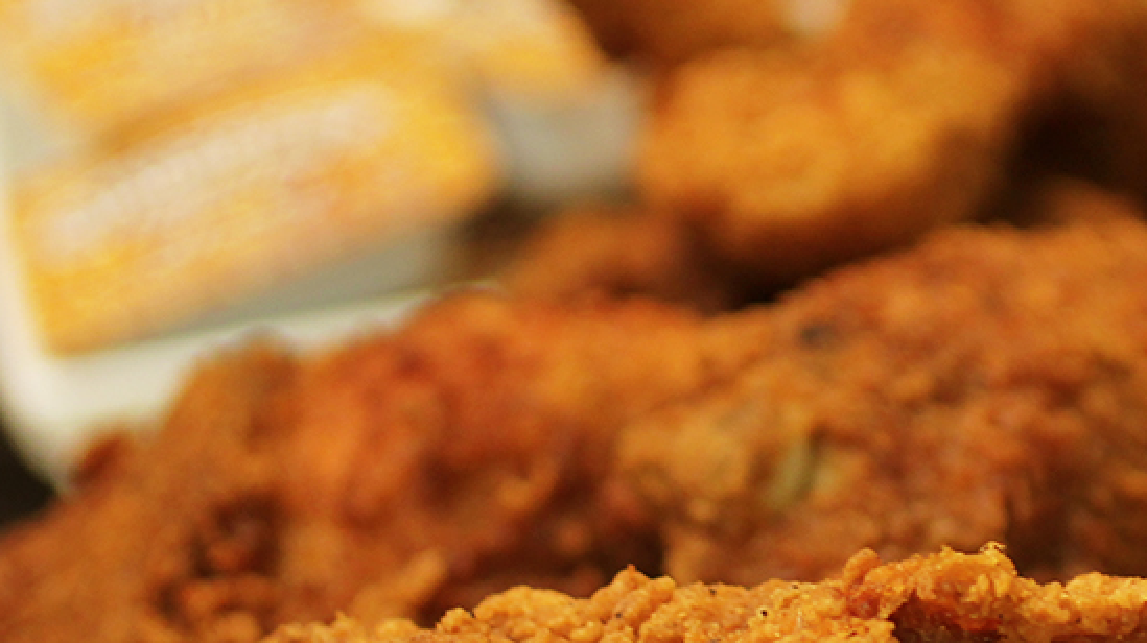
- the honey packet @ (249,193) depth from viewpoint: 46 cm.
